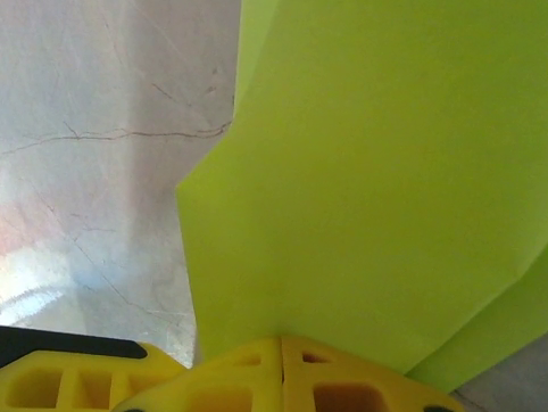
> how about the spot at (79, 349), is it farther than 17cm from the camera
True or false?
false
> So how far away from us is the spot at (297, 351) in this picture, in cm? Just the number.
8.3
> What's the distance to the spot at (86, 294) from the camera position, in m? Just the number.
0.155
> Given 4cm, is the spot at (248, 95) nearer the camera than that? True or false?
false
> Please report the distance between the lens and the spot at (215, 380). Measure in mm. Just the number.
73
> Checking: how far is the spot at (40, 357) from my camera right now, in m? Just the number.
0.103
